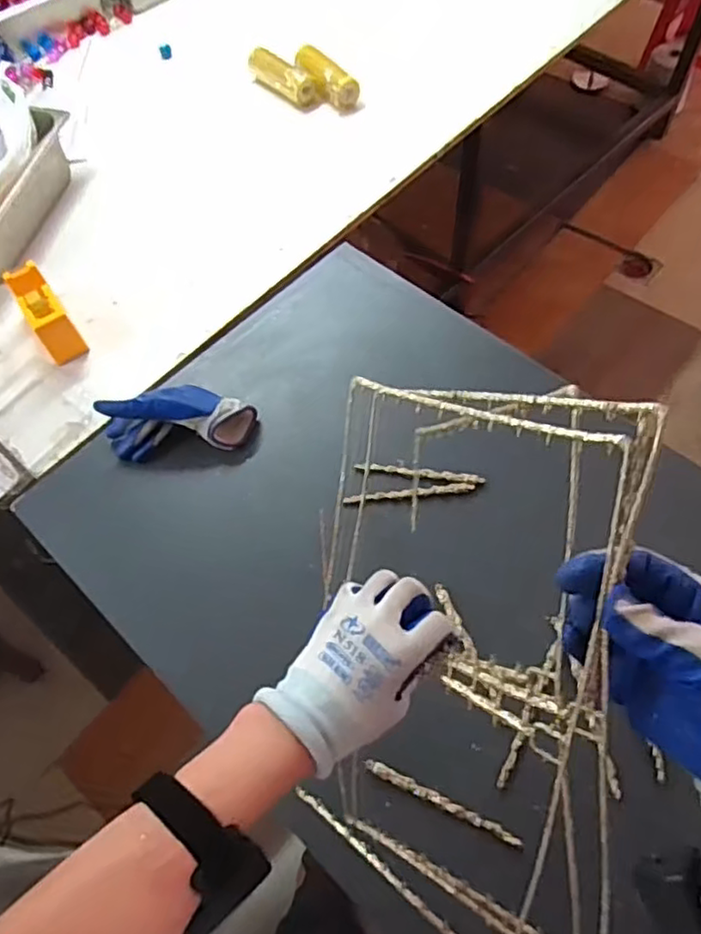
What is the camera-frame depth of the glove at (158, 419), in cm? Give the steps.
Edges: (105, 430), (256, 411)
True size across the view ≈ 19.3 cm
Size in pixels = √((256 − 105)² + (430 − 411)²) = 152 px
Focal length ≈ 670 px
Depth = focal length × true size ÷ size in pixels = 670 × 19.3 ÷ 152 = 85.1 cm
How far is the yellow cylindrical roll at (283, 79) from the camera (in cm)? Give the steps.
Edges: (248, 58), (319, 103)
True size across the view ≈ 15.3 cm
Size in pixels = √((319 − 248)² + (103 − 58)²) = 84 px
Depth = focal length × true size ÷ size in pixels = 670 × 15.3 ÷ 84 = 122.0 cm
